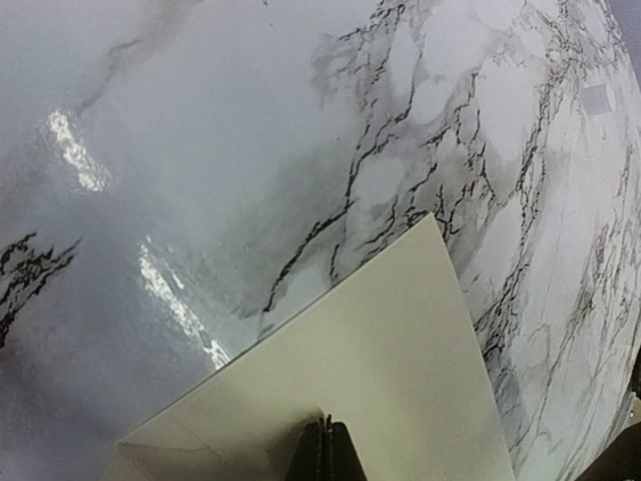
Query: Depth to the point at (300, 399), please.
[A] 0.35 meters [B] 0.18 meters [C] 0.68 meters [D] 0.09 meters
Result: D
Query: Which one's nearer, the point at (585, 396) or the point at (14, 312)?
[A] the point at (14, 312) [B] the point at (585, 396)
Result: A
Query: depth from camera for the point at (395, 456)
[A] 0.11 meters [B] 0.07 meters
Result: A
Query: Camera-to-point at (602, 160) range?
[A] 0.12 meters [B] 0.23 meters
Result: B
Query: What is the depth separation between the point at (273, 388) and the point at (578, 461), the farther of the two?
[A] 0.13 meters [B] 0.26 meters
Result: A
